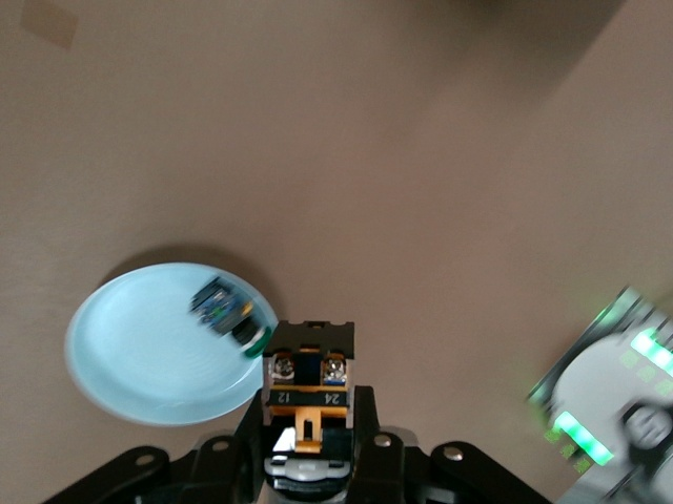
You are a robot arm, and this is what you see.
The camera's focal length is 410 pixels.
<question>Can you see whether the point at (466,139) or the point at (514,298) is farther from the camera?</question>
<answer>point at (514,298)</answer>
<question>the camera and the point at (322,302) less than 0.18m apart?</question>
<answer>No.</answer>
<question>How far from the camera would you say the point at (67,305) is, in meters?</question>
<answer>0.358</answer>
